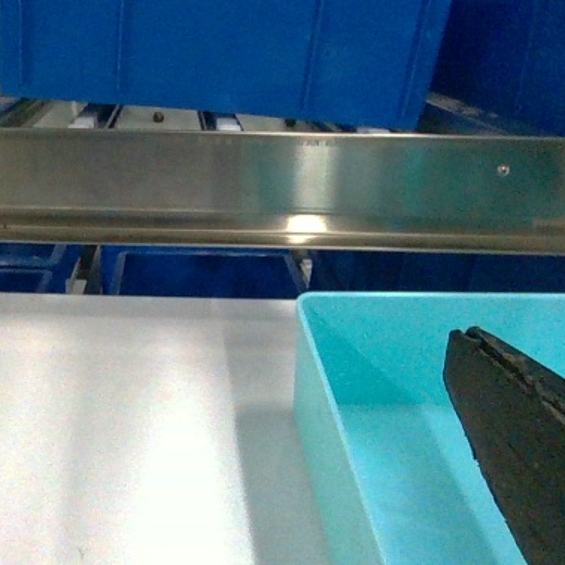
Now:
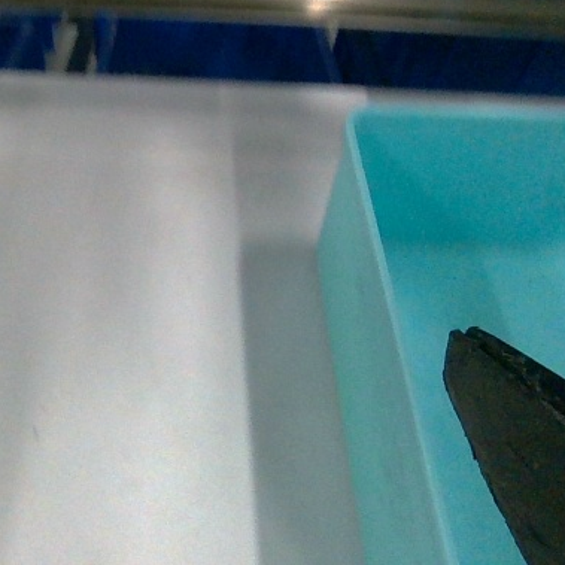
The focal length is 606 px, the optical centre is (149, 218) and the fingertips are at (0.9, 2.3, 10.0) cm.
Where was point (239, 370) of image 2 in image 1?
[240, 501]
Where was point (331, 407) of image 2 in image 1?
[316, 527]
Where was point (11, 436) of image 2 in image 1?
[61, 556]
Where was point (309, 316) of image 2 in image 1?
[293, 460]
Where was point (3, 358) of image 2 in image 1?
[49, 495]
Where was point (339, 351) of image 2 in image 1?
[316, 477]
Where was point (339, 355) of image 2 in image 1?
[317, 481]
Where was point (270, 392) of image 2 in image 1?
[267, 517]
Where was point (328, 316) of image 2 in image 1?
[307, 457]
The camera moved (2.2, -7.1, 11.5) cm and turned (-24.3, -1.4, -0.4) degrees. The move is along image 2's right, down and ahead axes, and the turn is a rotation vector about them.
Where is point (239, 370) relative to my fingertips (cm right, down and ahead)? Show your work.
Match in image 1: (240, 501)
Lens distortion: small
Corrected for the turn = (240, 501) rotated by (24.3, 1.4, 0.4) degrees = (245, 227)
Parallax in y = 227 - 370 = -143 px
Pixels from centre = 227 - 218 = 9 px
Depth = (focal length * move down - pixels from centre * move ahead) / parallax = (606 * (-7.1) - 9 * 11.5) / (-143) = (-4302.6 - 103.5) / (-143) = -4406.1 / (-143) = 30.8 cm
Right of the camera = (x - centre x) * depth / focal length = (239 - 149) * 30.8 / 606 = 4.6 cm
Down from the camera = (y - centre y) * depth / focal length = (370 - 218) * 30.8 / 606 = 7.7 cm
Offset = (right, down, depth) - fingertips = (4.6, 7.7, 30.8) - (0.9, 2.3, 10.0) = (3.7, 5.4, 20.8) cm
Would closing now pinch that exact spot? no
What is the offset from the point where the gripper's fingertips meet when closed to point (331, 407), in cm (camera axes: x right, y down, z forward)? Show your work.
Match in image 1: (316, 527)
Lens distortion: small
Corrected for the turn = (316, 527) rotated by (24.3, 1.4, 0.4) degrees = (312, 249)
Parallax in y = 249 - 407 = -158 px
Pixels from centre = 249 - 218 = 31 px
Depth = (focal length * move down - pixels from centre * move ahead) / parallax = (606 * (-7.1) - 31 * 11.5) / (-158) = (-4302.6 - 356.5) / (-158) = -4659.1 / (-158) = 29.5 cm
Right of the camera = (x - centre x) * depth / focal length = (331 - 149) * 29.5 / 606 = 8.9 cm
Down from the camera = (y - centre y) * depth / focal length = (407 - 218) * 29.5 / 606 = 9.2 cm
Offset = (right, down, depth) - fingertips = (8.9, 9.2, 29.5) - (0.9, 2.3, 10.0) = (8.0, 6.9, 19.5) cm
Would closing now pinch that exact spot? no
